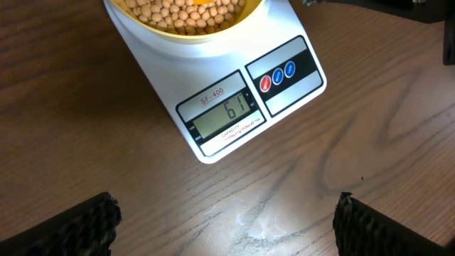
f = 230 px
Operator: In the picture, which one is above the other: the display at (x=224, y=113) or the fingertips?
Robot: The display at (x=224, y=113)
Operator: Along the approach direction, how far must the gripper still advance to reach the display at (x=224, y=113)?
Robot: 0.124 metres
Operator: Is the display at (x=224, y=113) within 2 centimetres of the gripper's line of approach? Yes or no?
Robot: Yes
